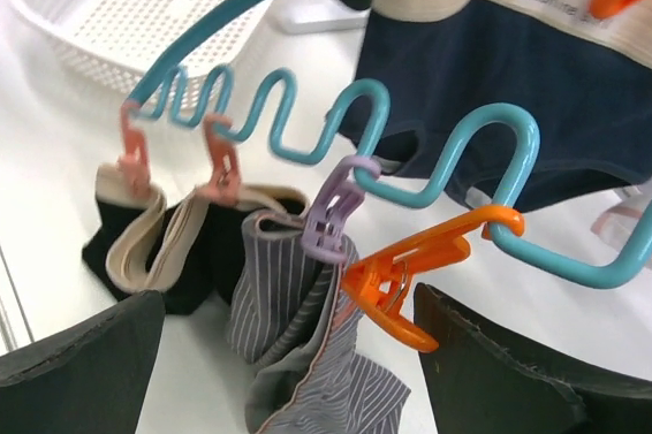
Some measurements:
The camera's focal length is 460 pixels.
(1) If the gripper's lateral error is its position minus the orange clip near 440,246's, with leftward positive in the camera view, is that error positive or negative?
Solution: positive
(2) If the robot exchanged the positions of the pink clip near 133,164 and the orange clip near 440,246, would the orange clip near 440,246 appear on the left or right of the pink clip near 133,164?
Solution: left
(3) Considering only the pink clip near 133,164 and the orange clip near 440,246, is the orange clip near 440,246 in the foreground or the background?
Solution: the foreground
(4) If a ripple spread out evenly in all directions from the camera, which object would it pass second, the orange clip near 440,246 or the pink clip near 133,164?
Solution: the pink clip
(5) Rotate this image 180 degrees: would the orange clip near 440,246 then appear higher than the pink clip near 133,164?
Solution: yes
(6) Answer true or false: in the wrist camera view, the gripper is to the right of the pink clip near 133,164.
Solution: true
